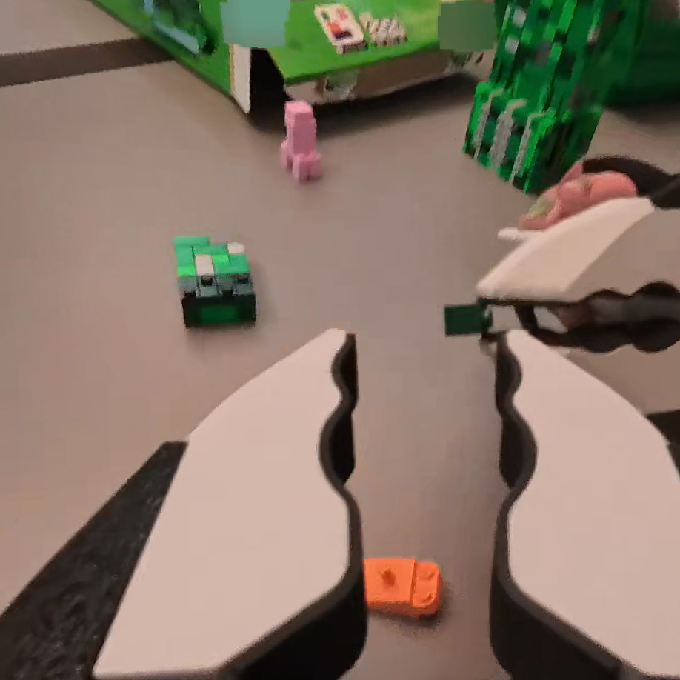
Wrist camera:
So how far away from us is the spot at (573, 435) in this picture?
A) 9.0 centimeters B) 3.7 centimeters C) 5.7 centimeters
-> A) 9.0 centimeters
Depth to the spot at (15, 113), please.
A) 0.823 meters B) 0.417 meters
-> B) 0.417 meters
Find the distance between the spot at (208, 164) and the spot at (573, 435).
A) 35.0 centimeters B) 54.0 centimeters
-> A) 35.0 centimeters
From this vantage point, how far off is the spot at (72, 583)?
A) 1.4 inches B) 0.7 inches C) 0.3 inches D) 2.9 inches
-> D) 2.9 inches
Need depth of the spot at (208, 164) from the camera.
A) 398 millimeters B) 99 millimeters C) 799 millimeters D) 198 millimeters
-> A) 398 millimeters
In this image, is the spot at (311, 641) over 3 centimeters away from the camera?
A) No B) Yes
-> B) Yes
